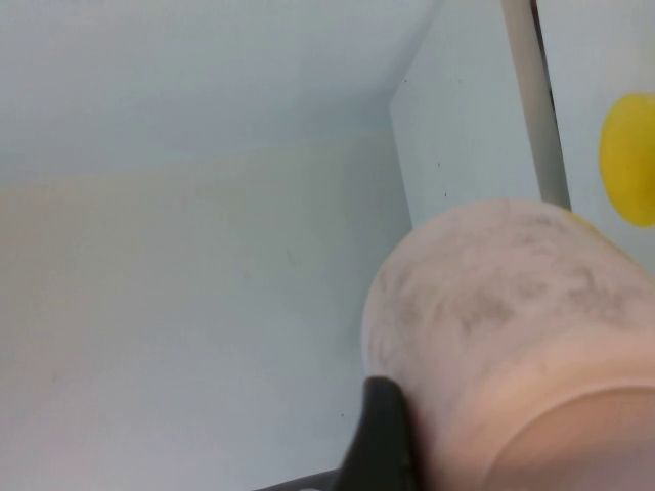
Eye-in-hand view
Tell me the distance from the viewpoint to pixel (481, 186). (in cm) Seen from the camera, pixel (481, 186) lies at a depth of 84.0 centimeters.
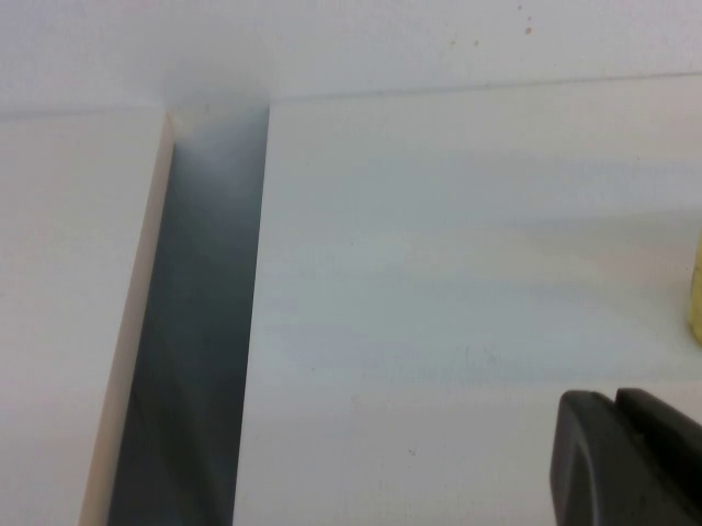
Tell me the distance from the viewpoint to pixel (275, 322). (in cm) Seen from the camera, pixel (275, 322) lies at a depth of 37.4 centimeters.
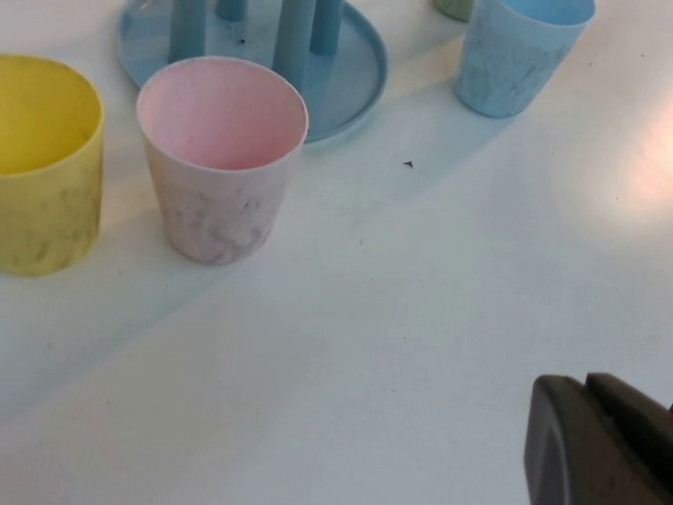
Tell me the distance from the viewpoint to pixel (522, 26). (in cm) Seen from the camera, pixel (522, 26) lies at a depth of 39.6 centimeters.
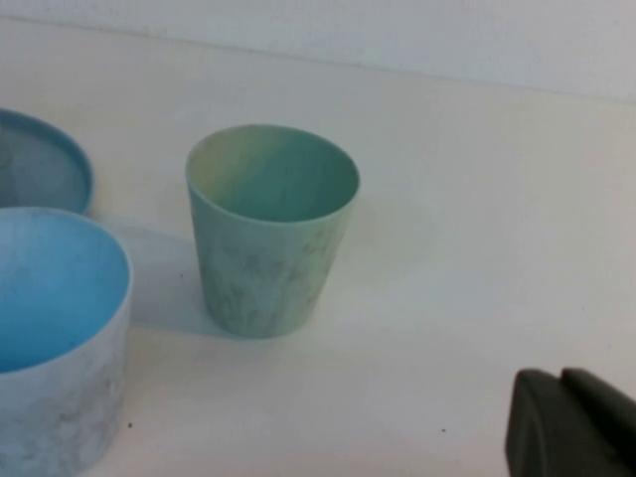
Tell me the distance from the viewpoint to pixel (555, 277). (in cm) Seen from the camera, pixel (555, 277) lies at a depth of 39.5 centimeters.
